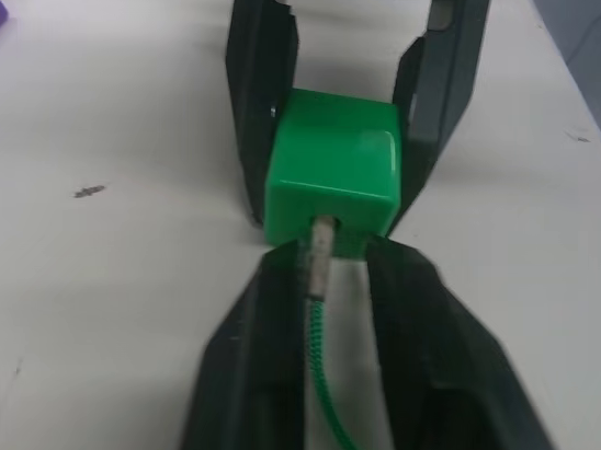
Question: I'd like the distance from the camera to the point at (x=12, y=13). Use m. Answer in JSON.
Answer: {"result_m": 0.145}

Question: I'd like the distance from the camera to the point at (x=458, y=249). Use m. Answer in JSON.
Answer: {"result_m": 0.115}

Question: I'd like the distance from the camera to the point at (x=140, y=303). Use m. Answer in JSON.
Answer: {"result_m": 0.097}

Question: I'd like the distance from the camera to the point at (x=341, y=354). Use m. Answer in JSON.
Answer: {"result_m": 0.095}

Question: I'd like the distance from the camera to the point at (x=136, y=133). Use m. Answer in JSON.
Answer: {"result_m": 0.123}

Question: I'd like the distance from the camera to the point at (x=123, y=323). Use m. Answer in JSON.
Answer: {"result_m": 0.094}

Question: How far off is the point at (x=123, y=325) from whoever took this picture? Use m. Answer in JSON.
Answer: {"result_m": 0.093}

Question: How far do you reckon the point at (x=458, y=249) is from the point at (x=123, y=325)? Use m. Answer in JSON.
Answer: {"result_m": 0.084}

